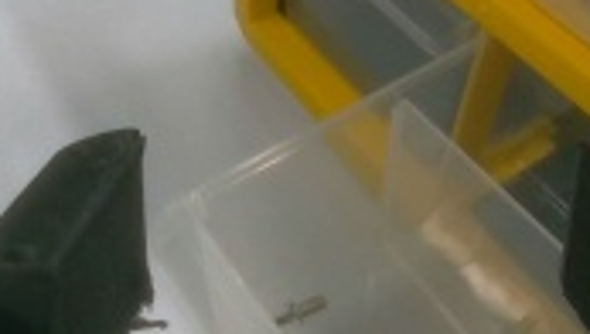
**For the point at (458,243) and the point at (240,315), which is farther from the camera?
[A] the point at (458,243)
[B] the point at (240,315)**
[A]

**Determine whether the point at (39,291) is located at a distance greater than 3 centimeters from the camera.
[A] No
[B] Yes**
[B]

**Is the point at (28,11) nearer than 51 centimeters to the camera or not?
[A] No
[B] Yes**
[B]

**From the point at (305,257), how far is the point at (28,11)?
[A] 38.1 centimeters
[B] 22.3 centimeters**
[B]

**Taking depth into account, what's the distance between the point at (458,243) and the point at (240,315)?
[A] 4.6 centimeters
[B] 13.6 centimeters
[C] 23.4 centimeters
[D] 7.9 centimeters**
[D]

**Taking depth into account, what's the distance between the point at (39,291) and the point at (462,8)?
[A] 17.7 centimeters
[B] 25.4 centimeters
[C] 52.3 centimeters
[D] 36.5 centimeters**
[A]

